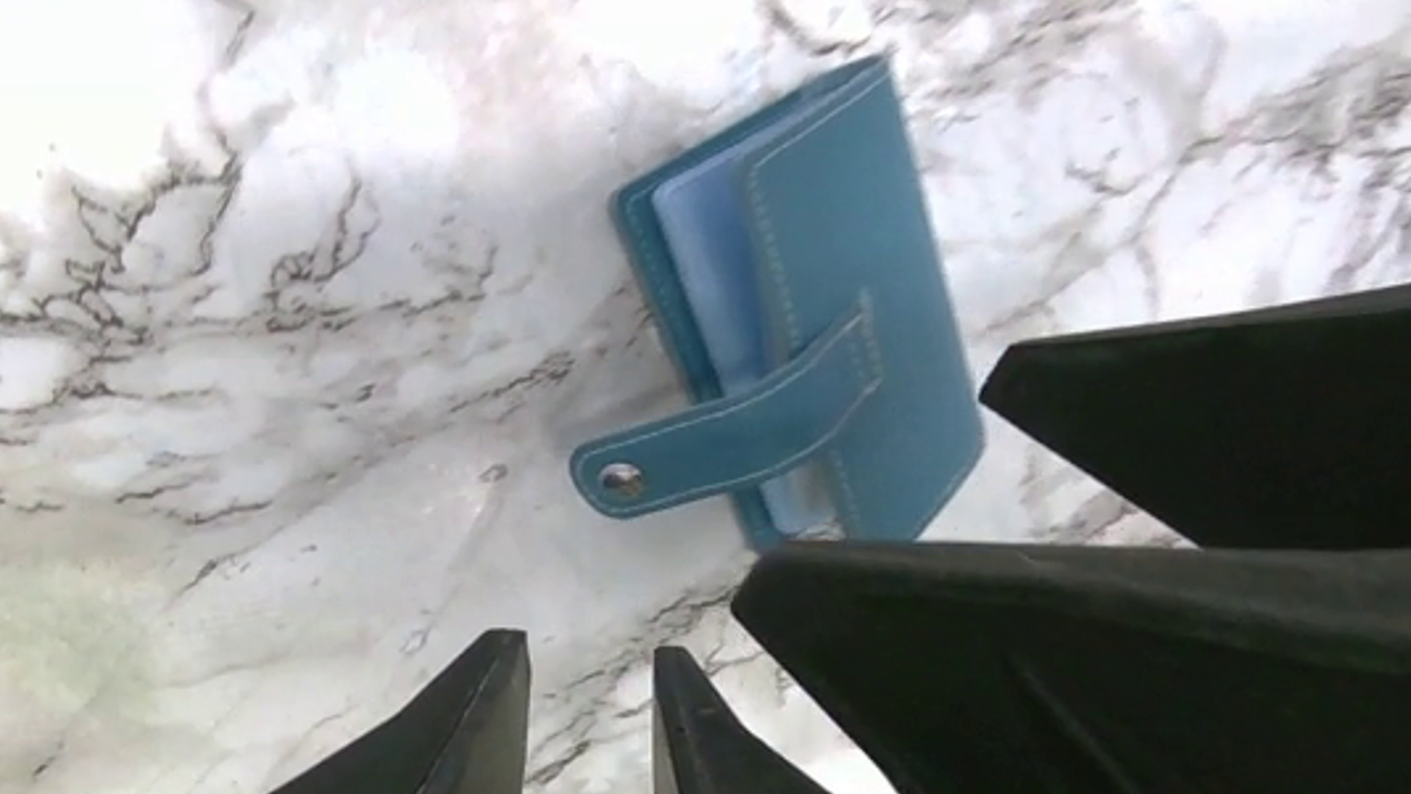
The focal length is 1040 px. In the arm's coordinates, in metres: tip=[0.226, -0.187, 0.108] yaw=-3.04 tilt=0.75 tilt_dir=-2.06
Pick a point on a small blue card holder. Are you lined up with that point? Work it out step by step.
Small blue card holder: at (784, 257)
Going straight down, the gripper lands at: (394, 519)
Gap right in the picture: about 0.071 m
Gap up in the picture: about 0.057 m
Picture right, in the arm's axes = (cos(yaw), sin(yaw)) = (cos(-3.04), sin(-3.04)) = (-0.995, -0.101)
Picture up, in the arm's axes = (-sin(yaw), cos(yaw)) = (0.101, -0.995)
Move = gap right * picture right + gap up * picture up = 0.071 * (-0.995, -0.101) + 0.057 * (0.101, -0.995) = (-0.065, -0.064) m
Goal = tip + move = (0.226, -0.187) + (-0.065, -0.064) = (0.161, -0.251) m
Length of the move = sqrt((-0.065)^2 + (-0.064)^2) = 0.091 m
Lined up (within 0.02 m)? 0.091 >= 0.02, so no
